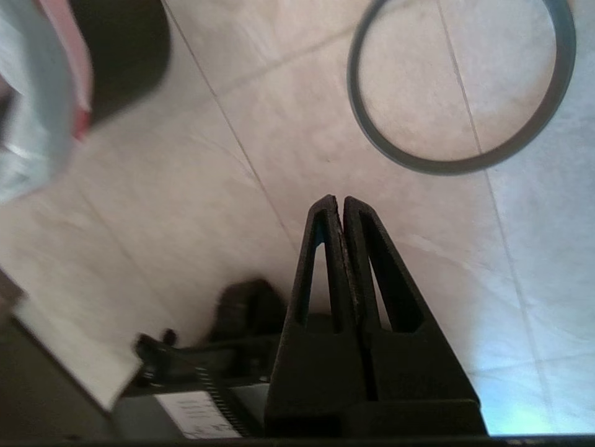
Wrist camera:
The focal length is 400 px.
A string stretched from the black bin at 122,56 to the spot at 26,49 would measure 18 cm.
The spot at 201,89 and the spot at 243,130 are 8 cm apart.
The camera sees the spot at 248,252 at a depth of 65 cm.
The distance from the camera to the black bin at 122,56 is 46 cm.
Relative to the camera, the spot at 556,386 sits at a depth of 68 cm.
The distance from the spot at 168,161 to the spot at 215,71 is 15 cm.
The photo places the spot at 26,49 at a depth of 29 cm.
